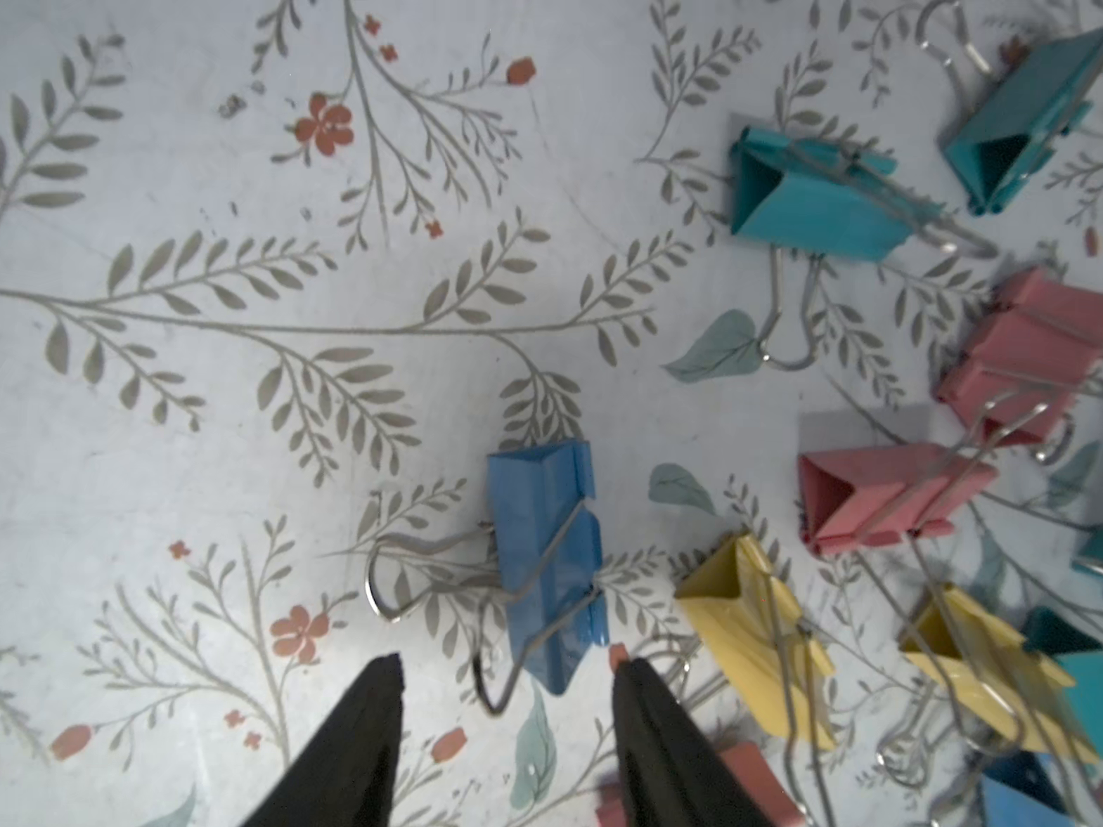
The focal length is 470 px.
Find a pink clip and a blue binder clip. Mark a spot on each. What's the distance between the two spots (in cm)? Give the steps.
Pink clip: at (855, 481), depth ≈ 13.0 cm
Blue binder clip: at (818, 197), depth ≈ 12.1 cm
Offset in the image plane ≈ 7.1 cm
Depth offset = 13.0 - 12.1 = 0.9 cm
Distance = √(offset in the image plane² + depth offset²) = √(7.1² + 0.9²) = 7.2 cm
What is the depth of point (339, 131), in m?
0.111
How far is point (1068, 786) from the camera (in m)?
0.142
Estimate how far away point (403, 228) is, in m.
0.115
